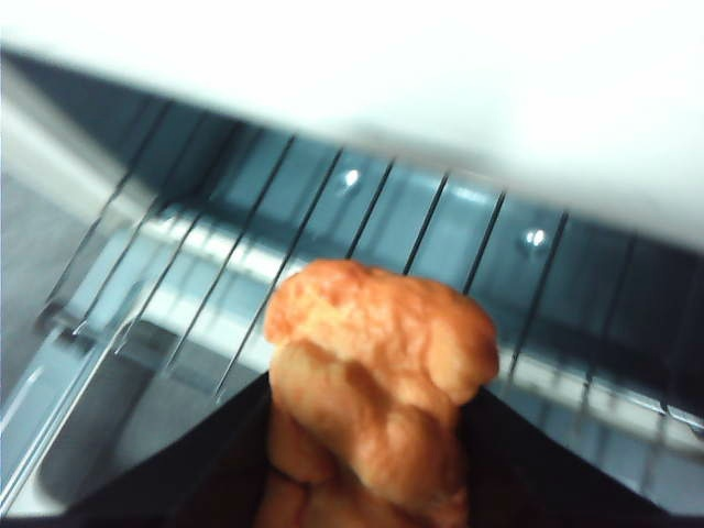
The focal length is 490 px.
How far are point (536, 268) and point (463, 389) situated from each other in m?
0.163

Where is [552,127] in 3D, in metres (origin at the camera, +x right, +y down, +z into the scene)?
(0.035, -0.025, 0.092)

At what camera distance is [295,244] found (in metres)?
0.257

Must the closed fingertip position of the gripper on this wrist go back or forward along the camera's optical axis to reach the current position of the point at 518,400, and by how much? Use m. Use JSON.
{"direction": "forward", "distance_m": 0.105}

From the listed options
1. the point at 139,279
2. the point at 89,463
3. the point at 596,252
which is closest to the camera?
the point at 596,252

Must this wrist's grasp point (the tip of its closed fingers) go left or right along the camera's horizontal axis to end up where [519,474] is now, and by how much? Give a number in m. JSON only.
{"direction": "right", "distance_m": 0.023}

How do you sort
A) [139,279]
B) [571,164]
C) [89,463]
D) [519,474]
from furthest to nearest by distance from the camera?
[139,279], [89,463], [571,164], [519,474]

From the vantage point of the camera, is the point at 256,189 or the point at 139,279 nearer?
the point at 256,189

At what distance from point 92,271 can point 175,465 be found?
26.4 centimetres

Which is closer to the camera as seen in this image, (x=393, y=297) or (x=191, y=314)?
(x=393, y=297)

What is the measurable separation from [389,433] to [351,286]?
3.1 centimetres

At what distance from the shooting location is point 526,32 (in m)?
0.075

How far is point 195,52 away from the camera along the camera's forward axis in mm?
114

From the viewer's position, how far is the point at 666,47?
0.069 metres

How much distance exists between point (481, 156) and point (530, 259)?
0.490ft

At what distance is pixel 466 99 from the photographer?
94 mm

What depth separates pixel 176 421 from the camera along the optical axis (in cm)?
26.0

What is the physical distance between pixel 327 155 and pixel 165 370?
0.482 feet

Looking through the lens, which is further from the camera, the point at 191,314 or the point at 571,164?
the point at 191,314

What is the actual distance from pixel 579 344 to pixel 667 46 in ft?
0.598

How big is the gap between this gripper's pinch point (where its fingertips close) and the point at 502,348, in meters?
0.126

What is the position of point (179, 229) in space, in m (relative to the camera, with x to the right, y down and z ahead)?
(-0.097, -0.018, 0.267)

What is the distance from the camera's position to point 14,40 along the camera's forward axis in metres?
0.141

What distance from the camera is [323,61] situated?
0.322ft

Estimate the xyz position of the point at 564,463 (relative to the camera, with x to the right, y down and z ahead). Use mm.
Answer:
(32, 31, 78)

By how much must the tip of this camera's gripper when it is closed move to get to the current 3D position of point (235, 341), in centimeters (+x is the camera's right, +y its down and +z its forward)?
(-6.9, 1.3, 14.7)

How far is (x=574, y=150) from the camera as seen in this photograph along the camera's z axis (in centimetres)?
9.5
